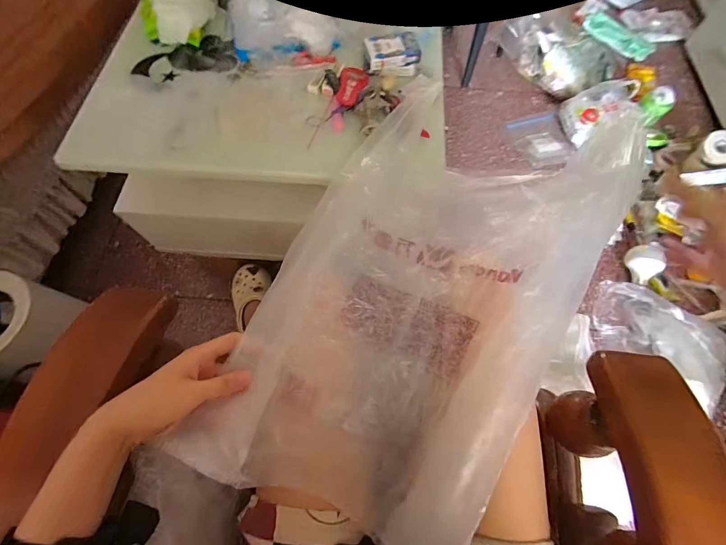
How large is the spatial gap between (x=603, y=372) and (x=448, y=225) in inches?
10.05

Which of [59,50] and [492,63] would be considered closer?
[59,50]

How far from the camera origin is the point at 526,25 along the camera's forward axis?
124.0 centimetres

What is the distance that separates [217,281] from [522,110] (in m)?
1.257

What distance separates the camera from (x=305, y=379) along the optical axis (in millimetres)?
357

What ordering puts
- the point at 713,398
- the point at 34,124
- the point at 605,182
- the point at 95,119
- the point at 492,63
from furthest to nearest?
1. the point at 492,63
2. the point at 713,398
3. the point at 34,124
4. the point at 95,119
5. the point at 605,182

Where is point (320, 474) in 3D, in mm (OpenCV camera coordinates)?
(-46, 221, 378)

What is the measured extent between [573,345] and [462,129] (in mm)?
835

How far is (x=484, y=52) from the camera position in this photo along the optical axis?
1430mm

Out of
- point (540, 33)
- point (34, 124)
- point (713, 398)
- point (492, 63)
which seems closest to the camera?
point (34, 124)

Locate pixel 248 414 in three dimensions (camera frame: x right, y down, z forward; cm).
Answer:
(-11.2, 13.9, 33.8)

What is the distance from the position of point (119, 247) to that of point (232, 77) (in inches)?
28.03

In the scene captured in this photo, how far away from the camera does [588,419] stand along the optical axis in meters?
0.432

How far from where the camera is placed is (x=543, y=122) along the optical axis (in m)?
1.277

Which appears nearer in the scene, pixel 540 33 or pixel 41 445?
pixel 41 445

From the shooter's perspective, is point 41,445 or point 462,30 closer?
point 41,445

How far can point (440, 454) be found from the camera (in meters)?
0.353

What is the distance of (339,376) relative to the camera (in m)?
0.370

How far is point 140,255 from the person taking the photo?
3.355 ft

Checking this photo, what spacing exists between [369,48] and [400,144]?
20.5 centimetres

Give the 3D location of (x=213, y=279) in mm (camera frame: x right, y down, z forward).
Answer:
(-432, 19, 1004)

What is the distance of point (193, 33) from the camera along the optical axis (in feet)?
2.053

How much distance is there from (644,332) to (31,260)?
5.089 feet
